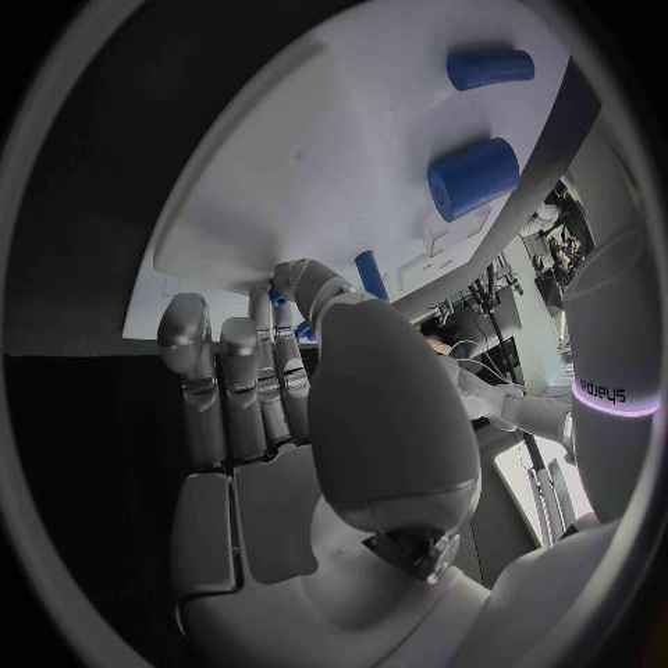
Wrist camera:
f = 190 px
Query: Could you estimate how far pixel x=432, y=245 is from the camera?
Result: 16 cm.
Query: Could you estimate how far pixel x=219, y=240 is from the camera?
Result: 8 cm.
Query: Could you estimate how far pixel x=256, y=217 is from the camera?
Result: 8 cm.
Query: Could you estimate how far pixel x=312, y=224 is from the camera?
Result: 10 cm.
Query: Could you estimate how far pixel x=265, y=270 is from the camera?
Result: 11 cm.
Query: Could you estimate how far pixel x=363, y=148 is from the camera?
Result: 6 cm.
